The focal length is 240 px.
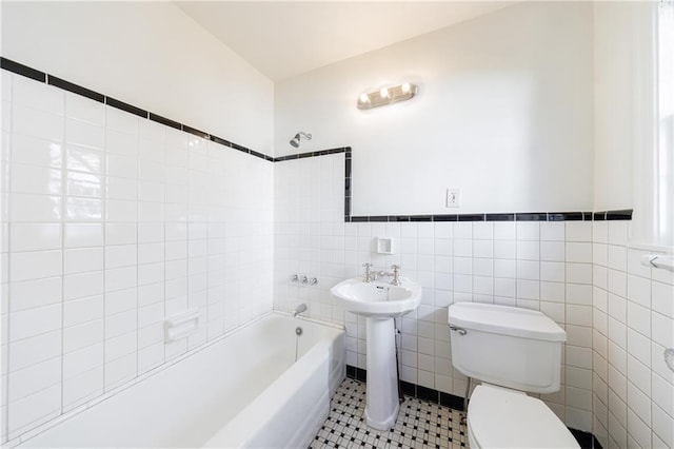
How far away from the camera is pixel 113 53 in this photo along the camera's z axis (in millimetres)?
1166

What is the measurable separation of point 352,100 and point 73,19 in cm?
150

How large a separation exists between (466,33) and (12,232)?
2.45 m

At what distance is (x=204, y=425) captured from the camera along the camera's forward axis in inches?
54.0

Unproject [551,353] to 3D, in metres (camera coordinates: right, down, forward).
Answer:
(1.00, 0.60, 1.11)

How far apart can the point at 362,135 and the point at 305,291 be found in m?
1.33

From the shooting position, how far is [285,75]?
207cm

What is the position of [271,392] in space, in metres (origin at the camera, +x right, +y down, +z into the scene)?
(-0.32, 0.81, 1.16)

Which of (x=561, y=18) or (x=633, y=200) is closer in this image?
(x=633, y=200)

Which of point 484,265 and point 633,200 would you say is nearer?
point 633,200

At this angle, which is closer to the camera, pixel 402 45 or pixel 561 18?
pixel 561 18

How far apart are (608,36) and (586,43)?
0.11 m

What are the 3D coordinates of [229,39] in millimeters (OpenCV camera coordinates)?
(-756, -1294, 1675)

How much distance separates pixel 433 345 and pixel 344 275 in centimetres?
75

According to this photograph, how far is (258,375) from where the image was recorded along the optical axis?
178cm

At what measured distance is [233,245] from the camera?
1.78m

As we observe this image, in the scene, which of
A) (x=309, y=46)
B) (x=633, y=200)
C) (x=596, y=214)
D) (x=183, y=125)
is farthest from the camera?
(x=309, y=46)

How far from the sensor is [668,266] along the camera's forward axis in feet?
2.61

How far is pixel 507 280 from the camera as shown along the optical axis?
1.40 metres

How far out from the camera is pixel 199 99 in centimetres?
157

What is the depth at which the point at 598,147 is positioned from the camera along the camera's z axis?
4.03 ft

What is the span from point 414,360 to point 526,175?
4.46 ft

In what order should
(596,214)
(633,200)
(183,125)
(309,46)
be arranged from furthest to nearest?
1. (309,46)
2. (183,125)
3. (596,214)
4. (633,200)
